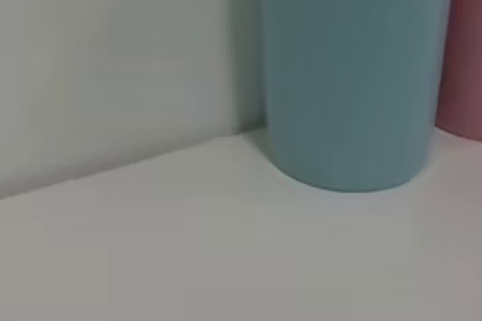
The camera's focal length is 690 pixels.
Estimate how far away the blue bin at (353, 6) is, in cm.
55.3
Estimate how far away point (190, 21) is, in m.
0.604
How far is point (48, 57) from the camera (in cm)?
56.4
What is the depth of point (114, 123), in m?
0.619
